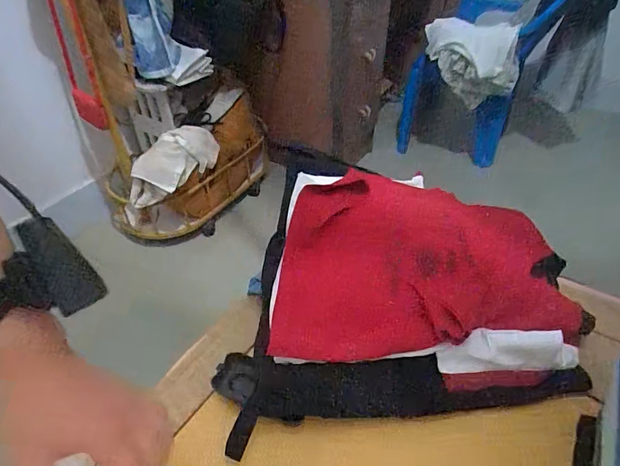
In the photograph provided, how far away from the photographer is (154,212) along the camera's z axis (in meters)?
1.356

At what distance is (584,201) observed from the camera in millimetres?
1939

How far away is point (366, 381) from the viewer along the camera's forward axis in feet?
1.533

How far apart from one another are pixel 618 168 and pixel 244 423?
2.001m

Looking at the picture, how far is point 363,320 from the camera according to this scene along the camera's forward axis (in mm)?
496

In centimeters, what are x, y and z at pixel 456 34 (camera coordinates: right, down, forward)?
(47.5, -64.6, 140.2)

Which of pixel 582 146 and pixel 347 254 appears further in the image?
pixel 582 146

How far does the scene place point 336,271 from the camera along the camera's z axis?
0.537 metres

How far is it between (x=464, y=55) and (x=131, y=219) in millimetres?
1176

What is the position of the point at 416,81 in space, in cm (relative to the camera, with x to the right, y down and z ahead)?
(38.3, -54.3, 154.5)

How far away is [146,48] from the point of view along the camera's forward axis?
3.529 feet

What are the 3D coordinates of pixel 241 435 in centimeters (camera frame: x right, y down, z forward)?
(-7.0, 20.8, 44.2)

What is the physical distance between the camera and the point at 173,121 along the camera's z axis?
1.334 m

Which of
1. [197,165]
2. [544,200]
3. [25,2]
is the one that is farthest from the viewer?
[544,200]

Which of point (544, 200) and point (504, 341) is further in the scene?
point (544, 200)

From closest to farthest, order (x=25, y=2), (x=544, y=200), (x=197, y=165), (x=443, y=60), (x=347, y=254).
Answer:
1. (x=347, y=254)
2. (x=25, y=2)
3. (x=197, y=165)
4. (x=443, y=60)
5. (x=544, y=200)

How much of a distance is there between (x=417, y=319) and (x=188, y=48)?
108.6 cm

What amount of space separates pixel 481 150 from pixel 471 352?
135.9cm

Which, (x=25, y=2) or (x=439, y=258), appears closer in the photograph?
(x=439, y=258)

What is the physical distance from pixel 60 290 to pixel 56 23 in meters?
0.957

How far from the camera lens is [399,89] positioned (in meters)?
1.638

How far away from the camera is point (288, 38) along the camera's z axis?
1190 mm

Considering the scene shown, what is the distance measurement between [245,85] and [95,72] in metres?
0.436
